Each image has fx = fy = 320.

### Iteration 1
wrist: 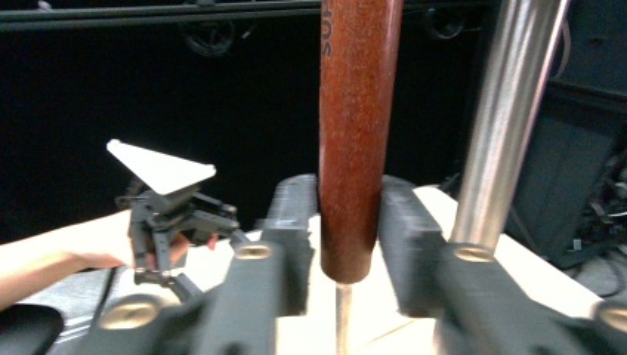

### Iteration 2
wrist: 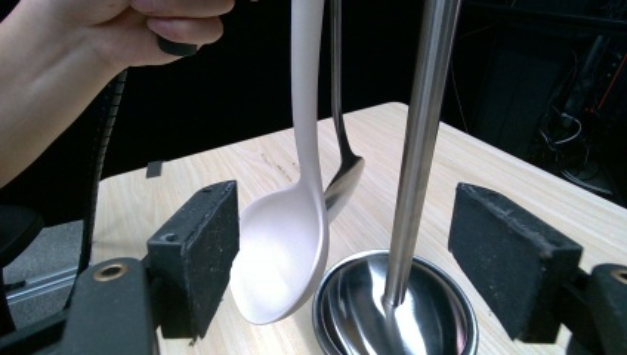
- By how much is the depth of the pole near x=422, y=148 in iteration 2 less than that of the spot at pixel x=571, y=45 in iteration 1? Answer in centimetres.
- 84.6cm
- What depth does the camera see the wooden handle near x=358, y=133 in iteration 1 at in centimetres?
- approximately 7.8cm
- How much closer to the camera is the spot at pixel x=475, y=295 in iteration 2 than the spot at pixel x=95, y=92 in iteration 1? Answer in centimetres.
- 56.0cm
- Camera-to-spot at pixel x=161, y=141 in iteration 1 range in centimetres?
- approximately 98.2cm
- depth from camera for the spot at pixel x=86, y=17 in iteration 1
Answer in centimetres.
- approximately 75.3cm
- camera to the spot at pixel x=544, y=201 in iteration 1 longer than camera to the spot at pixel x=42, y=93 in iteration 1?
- yes
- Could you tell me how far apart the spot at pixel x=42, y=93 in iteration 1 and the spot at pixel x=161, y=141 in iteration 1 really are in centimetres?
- approximately 30.7cm
